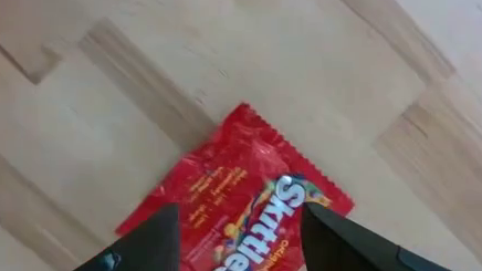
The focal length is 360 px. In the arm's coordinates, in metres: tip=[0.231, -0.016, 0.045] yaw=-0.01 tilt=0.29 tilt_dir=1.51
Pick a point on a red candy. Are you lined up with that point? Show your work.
Red candy: pixel (241, 184)
Spot straight below the gripper: (239, 195)
Gap right in the picture ≈ 0.002 m
Gap up in the picture ≈ 0.004 m
Picture right, in the arm's axes = (cos(yaw), sin(yaw)) = (cos(-0.01), sin(-0.01)) = (1.000, -0.010)
Picture up, in the arm's axes = (-sin(yaw), cos(yaw)) = (0.010, 1.000)
Move = gap right · picture right + gap up · picture up = 0.002 · (1.000, -0.010) + 0.004 · (0.010, 1.000) = (0.002, 0.004) m
Target = tip + move = (0.231, -0.016) + (0.002, 0.004) = (0.233, -0.012) m
Length of the move = √(0.002² + 0.004²) = 0.004 m
Lined up (within 0.02 m)? 0.004 < 0.02, so yes
